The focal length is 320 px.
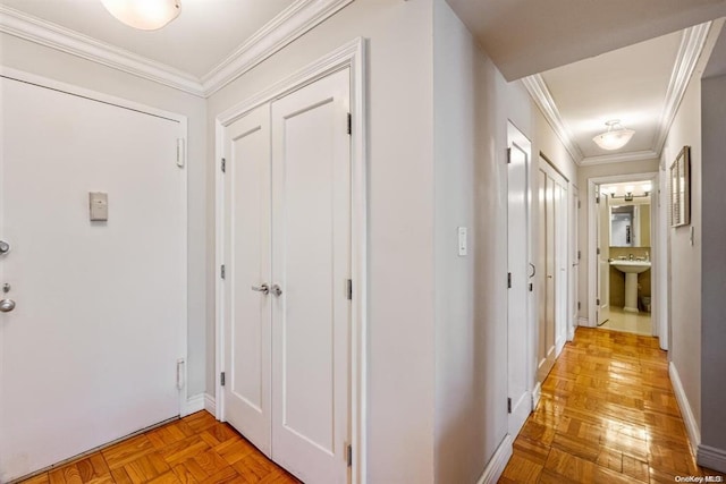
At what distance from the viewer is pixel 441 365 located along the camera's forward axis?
119 centimetres

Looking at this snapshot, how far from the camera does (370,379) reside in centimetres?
132

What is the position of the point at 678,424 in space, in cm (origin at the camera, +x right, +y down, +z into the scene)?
(207, 120, 212)

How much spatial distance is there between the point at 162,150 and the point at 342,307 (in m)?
1.63

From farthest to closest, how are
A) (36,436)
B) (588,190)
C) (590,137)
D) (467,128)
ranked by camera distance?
(588,190) → (590,137) → (36,436) → (467,128)

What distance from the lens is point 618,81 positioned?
7.55ft

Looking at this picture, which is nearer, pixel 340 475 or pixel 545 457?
pixel 340 475

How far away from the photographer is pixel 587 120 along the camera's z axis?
305cm

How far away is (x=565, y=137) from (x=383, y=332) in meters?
3.23

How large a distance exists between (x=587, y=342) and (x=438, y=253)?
3.73 m

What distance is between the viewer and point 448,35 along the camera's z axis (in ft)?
4.05

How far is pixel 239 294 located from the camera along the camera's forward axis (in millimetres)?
2000

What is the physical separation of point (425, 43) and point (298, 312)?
4.17 feet

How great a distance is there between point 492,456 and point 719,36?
88.1 inches

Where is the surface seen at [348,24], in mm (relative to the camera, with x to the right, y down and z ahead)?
(-61, -932, 1383)

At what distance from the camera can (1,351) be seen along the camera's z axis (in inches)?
61.8

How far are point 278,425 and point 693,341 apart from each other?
2.47m

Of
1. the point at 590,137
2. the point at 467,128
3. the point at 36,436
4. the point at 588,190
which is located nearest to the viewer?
the point at 467,128

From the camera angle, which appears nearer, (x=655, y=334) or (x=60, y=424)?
(x=60, y=424)

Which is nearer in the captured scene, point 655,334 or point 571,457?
point 571,457

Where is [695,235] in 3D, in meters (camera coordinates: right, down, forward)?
(1.91, -0.04, 1.85)

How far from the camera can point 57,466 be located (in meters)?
1.71

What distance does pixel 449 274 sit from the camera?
4.09 ft
